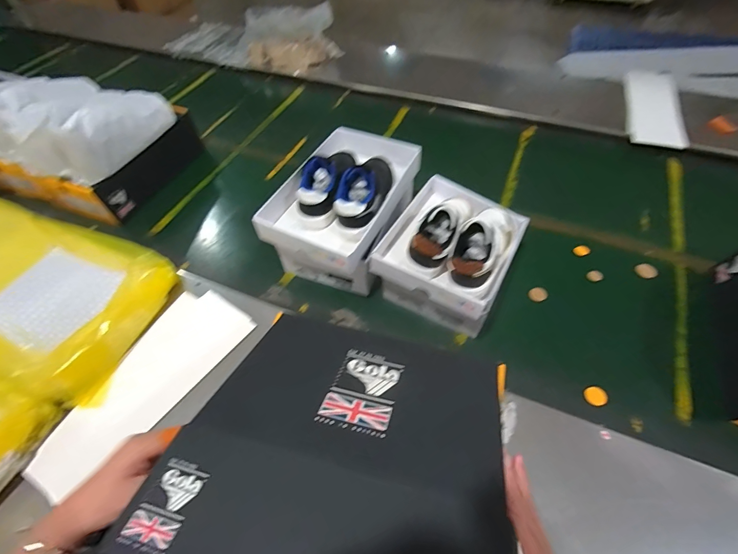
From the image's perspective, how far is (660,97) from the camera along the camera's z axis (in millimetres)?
994

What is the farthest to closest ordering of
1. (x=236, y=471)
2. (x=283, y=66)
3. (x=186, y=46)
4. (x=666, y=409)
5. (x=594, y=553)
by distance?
1. (x=186, y=46)
2. (x=283, y=66)
3. (x=666, y=409)
4. (x=594, y=553)
5. (x=236, y=471)

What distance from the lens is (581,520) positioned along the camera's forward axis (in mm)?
460

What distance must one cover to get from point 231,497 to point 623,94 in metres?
1.220

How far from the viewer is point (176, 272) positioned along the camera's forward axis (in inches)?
26.67

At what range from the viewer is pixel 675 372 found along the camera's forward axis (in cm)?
58.4

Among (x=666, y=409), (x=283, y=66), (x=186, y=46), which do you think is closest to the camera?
(x=666, y=409)

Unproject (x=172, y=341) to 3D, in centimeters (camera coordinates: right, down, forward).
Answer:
(-33.2, 10.9, 61.7)

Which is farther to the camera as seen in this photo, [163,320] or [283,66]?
[283,66]

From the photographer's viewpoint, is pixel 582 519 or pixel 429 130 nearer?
pixel 582 519

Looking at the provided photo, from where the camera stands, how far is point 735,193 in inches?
32.70

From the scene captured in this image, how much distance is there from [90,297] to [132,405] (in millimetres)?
242

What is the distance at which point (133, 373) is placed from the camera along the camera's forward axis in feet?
1.913

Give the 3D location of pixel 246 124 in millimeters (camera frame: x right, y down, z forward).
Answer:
(-363, -452, 1078)

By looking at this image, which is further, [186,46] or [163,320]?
[186,46]

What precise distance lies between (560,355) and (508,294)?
13.5 centimetres

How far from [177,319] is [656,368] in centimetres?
82.2

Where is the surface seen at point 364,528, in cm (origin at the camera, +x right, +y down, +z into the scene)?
(-0.3, 19.7, 28.4)

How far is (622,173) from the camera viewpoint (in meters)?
0.837

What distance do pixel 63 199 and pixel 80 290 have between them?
332mm

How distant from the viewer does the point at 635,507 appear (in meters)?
0.456

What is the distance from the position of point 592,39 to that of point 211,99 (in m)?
1.529

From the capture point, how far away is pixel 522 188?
832mm
